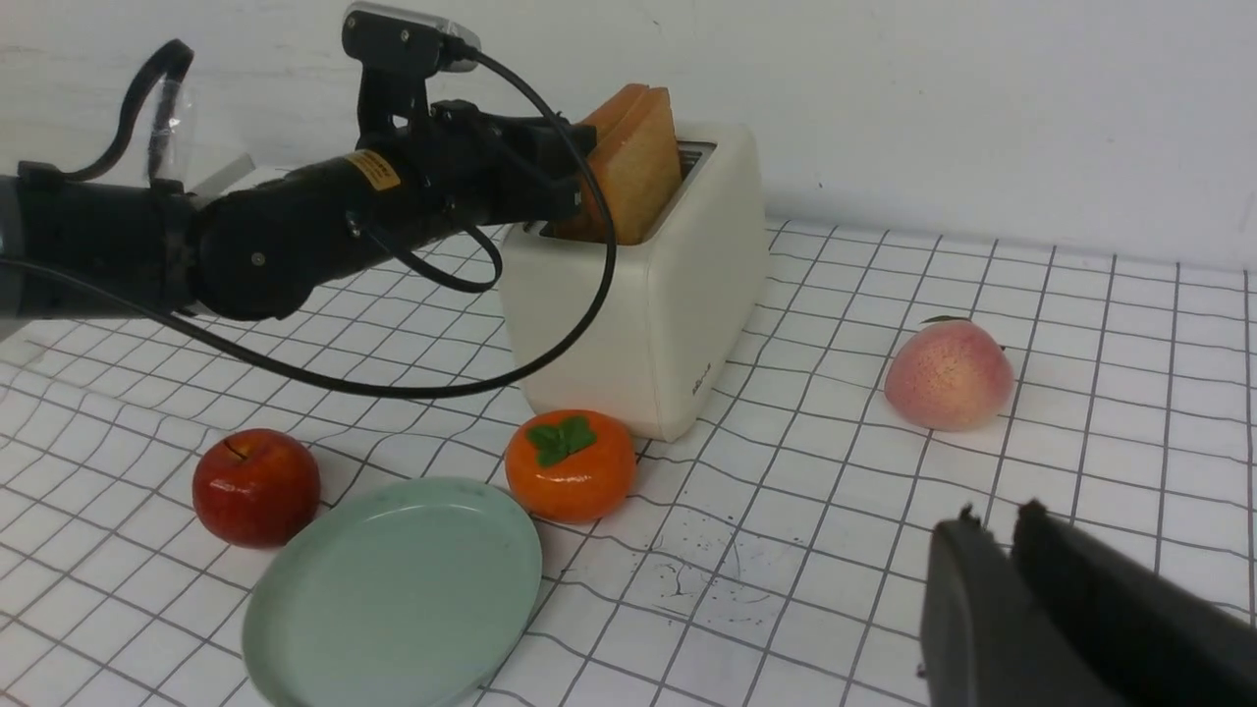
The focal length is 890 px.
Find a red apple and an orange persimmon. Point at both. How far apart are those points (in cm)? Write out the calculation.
Red apple: pixel (255, 479), depth ≈ 58.5 cm
Orange persimmon: pixel (570, 448), depth ≈ 57.8 cm
Gap in the image plane ≈ 20.7 cm
Depth gap = 58.5 − 57.8 = 0.7 cm
Total distance = √(gap in the image plane² + depth gap²) = √(20.7² + 0.7²) = 20.7 cm
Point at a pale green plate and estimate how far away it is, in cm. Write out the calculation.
Position in the image: (395, 595)
Opposite edges: (254, 592), (537, 592)
Span in pixels = 537 − 254 = 283 px
Real span ≈ 18.5 cm
Distance from the camera = focal length × real span ÷ span in pixels = 890 × 18.5 ÷ 283 = 58.2 cm
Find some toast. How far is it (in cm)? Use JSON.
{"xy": [634, 158], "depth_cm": 56.1}
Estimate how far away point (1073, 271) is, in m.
0.74
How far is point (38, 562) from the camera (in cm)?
66.0
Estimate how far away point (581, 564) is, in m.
0.58
